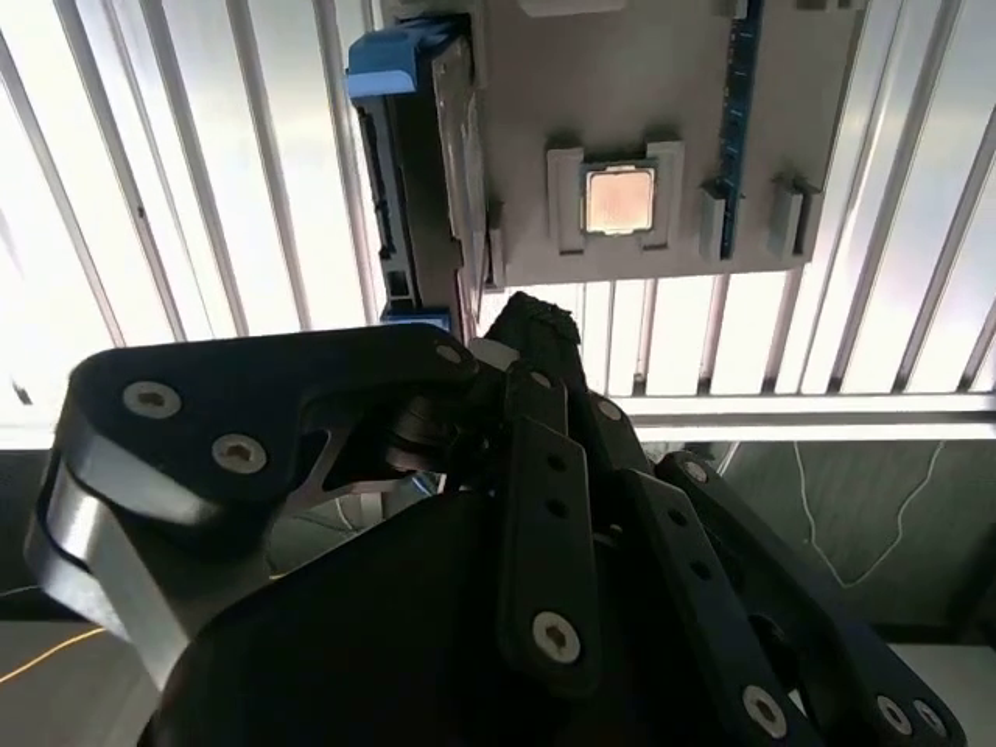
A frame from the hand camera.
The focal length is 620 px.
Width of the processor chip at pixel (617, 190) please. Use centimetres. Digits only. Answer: 3.3
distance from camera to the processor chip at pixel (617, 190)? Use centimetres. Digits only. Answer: 29.9
